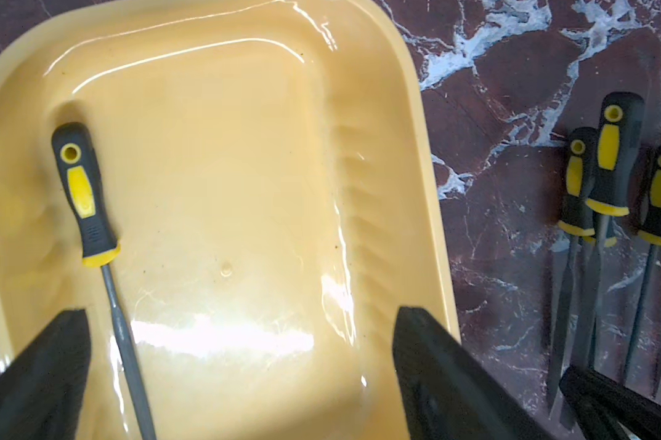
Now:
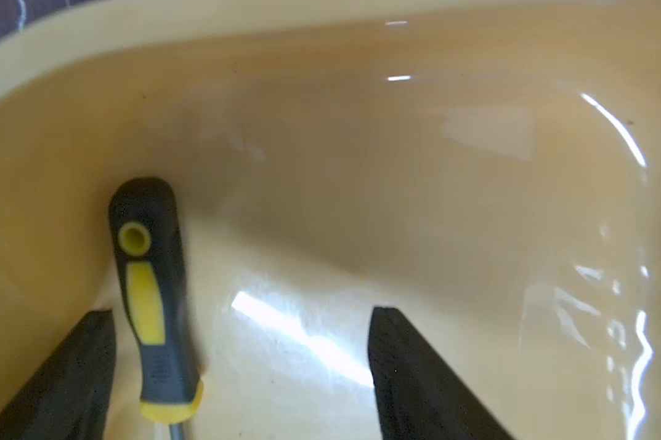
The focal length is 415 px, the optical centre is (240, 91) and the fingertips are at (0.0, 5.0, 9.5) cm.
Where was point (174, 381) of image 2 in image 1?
[102, 238]
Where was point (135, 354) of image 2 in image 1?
[75, 234]
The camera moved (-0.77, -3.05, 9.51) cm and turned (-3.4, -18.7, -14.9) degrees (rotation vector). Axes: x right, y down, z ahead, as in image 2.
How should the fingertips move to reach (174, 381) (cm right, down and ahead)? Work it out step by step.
Match in image 1: (102, 238)
Lens distortion: small
With the camera's turn undone = (102, 238) rotated by (3.4, 18.7, 14.9) degrees = (215, 182)
Shift in y = 182 - 381 = -199 px
Pixels from centre = 182 - 91 = 91 px
Depth = (focal length * move down - pixels from centre * move ahead) / shift = (415 * (-3.05) - 91 * 9.51) / (-199) = (-1265.75 - 865.41) / (-199) = -2131.16 / (-199) = 10.7 cm
Right of the camera ~ -1.7 cm
Down from the camera ~ 7.0 cm
Offset = (right, down, depth) - fingertips = (-1.7, 7.0, 10.7) - (0.0, 5.0, 9.5) = (-1.7, 2.0, 1.2) cm
If I closed now, would that point be between the fingertips? no
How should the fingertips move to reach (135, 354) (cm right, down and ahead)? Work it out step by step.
Match in image 1: (75, 234)
Lens distortion: small
With the camera's turn undone = (75, 234) rotated by (3.4, 18.7, 14.9) degrees = (194, 171)
Shift in y = 171 - 354 = -183 px
Pixels from centre = 171 - 91 = 80 px
Depth = (focal length * move down - pixels from centre * move ahead) / shift = (415 * (-3.05) - 80 * 9.51) / (-183) = (-1265.75 - 760.8) / (-183) = -2026.55 / (-183) = 11.1 cm
Right of the camera ~ -2.8 cm
Down from the camera ~ 6.6 cm
Offset = (right, down, depth) - fingertips = (-2.8, 6.6, 11.1) - (0.0, 5.0, 9.5) = (-2.8, 1.6, 1.6) cm
If I closed now, would that point be between the fingertips? no
